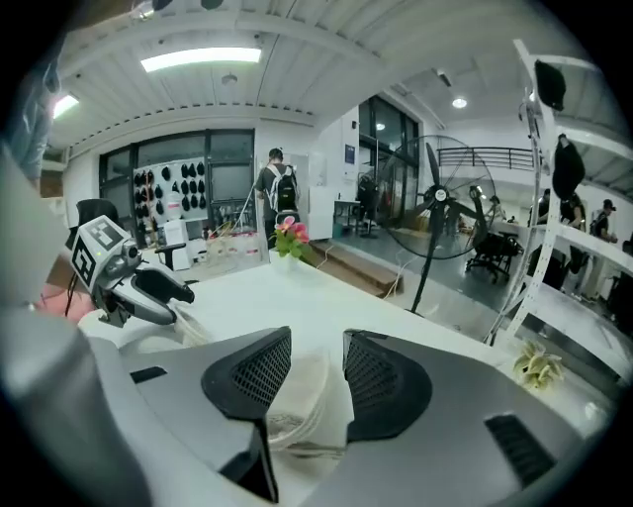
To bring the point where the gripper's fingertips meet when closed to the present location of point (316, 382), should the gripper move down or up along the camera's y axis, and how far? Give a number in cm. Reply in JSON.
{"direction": "down", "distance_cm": 9.9}

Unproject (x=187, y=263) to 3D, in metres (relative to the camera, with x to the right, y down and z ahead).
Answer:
(-2.211, 0.115, 2.070)

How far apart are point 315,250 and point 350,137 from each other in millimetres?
2844

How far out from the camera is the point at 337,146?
2.891 m

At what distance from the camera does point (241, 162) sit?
250.1 cm

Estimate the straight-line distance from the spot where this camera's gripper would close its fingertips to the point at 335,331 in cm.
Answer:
15.0

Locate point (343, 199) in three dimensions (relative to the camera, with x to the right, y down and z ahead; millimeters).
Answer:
(606, -1339, 3323)

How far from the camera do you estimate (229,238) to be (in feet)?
7.673

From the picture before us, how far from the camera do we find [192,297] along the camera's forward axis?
0.201 meters

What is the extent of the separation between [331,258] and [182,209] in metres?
3.001

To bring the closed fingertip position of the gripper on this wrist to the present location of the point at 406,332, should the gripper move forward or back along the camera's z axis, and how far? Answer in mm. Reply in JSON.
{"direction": "forward", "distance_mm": 115}

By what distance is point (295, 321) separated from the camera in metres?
0.254

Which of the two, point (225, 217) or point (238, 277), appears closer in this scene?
point (238, 277)

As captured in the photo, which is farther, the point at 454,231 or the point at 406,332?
the point at 454,231

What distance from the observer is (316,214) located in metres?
2.719

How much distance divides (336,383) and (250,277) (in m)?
0.340

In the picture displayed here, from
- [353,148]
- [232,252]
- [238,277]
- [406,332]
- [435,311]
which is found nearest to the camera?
[406,332]

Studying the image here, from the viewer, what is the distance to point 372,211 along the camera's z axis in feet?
12.426

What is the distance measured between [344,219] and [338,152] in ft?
5.052

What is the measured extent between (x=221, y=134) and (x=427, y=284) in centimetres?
414.9

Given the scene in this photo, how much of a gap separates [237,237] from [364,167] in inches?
142.46

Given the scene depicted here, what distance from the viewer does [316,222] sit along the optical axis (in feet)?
9.073

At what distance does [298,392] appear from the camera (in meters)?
0.137

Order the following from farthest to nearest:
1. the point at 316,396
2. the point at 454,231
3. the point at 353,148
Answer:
the point at 353,148 → the point at 454,231 → the point at 316,396

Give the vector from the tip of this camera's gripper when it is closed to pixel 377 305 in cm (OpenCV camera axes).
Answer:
(13.3, 4.9, 19.0)

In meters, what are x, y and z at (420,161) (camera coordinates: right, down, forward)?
(0.656, -0.606, 0.745)

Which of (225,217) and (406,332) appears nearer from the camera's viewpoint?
(406,332)
